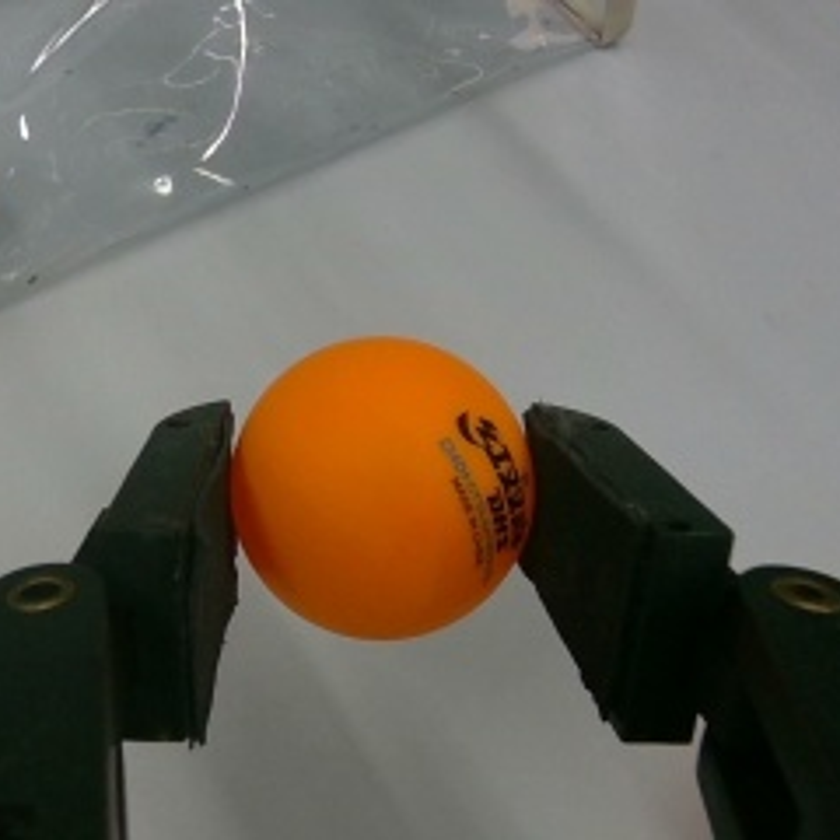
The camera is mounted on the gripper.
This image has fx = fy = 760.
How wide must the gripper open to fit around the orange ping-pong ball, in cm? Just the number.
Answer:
3.2
